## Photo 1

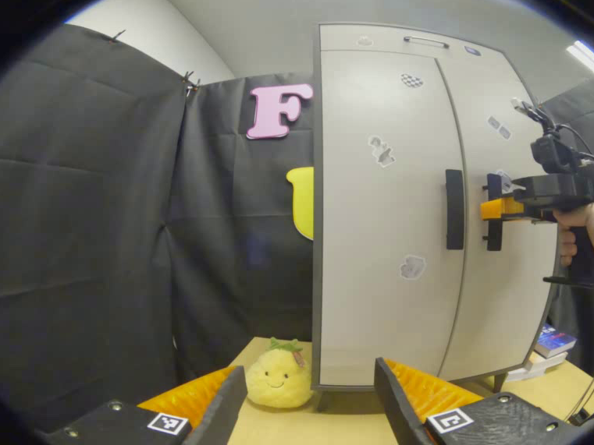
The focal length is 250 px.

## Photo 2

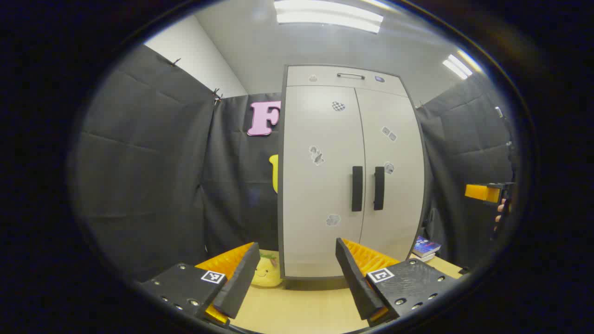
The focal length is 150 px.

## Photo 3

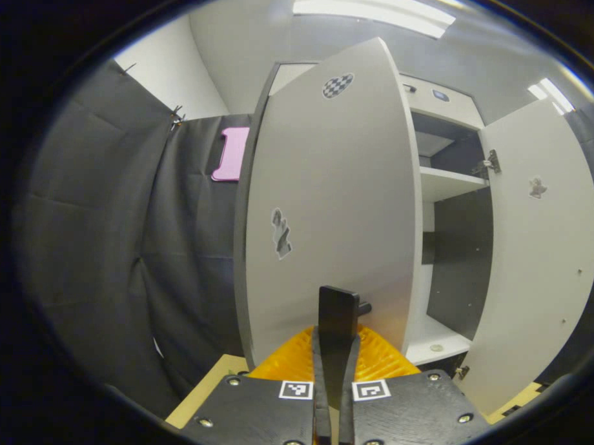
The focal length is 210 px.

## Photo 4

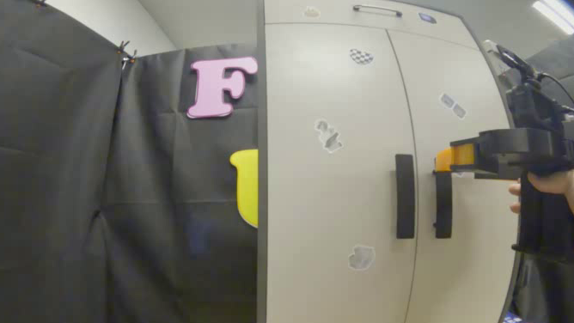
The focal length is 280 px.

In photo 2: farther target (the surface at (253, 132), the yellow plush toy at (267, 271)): The surface at (253, 132)
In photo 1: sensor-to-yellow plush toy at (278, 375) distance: 18.9 inches
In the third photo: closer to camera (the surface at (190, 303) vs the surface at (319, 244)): The surface at (319, 244)
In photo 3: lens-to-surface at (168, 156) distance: 14.2 inches
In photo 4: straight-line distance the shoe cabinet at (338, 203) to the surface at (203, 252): 24.5 inches
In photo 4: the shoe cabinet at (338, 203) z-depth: 17.4 inches
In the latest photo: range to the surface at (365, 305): 15.9 inches
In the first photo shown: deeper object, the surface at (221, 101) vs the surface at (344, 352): The surface at (221, 101)
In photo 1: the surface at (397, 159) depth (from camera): 15.8 inches
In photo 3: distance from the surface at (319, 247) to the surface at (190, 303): 12.7 inches
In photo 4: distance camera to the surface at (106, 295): 29.6 inches
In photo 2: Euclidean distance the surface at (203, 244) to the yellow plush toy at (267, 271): 23.9 inches
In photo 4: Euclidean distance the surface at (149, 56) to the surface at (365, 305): 51.6 inches
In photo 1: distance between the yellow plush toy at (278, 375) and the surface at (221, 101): 47.1 inches
